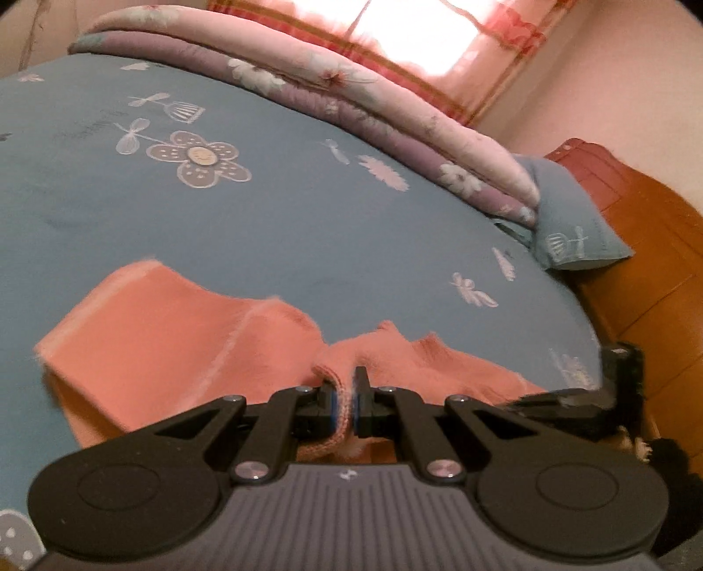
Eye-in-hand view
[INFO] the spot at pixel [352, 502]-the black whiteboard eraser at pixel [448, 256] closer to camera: not in this picture
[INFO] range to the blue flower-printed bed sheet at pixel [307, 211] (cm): 48.6
